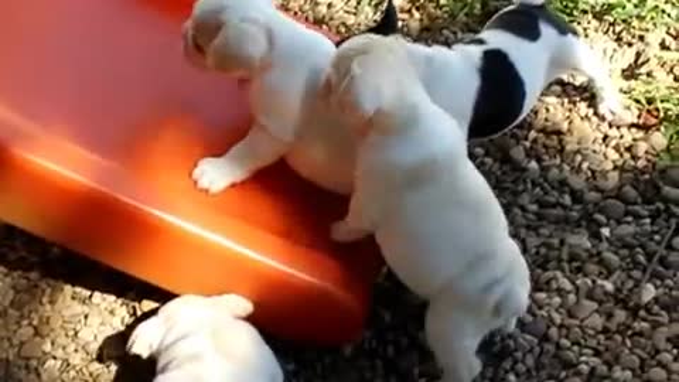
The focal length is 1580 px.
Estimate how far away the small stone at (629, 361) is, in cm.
204.7
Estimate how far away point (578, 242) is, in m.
2.19
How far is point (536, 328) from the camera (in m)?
2.08
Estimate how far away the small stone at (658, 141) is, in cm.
233.4
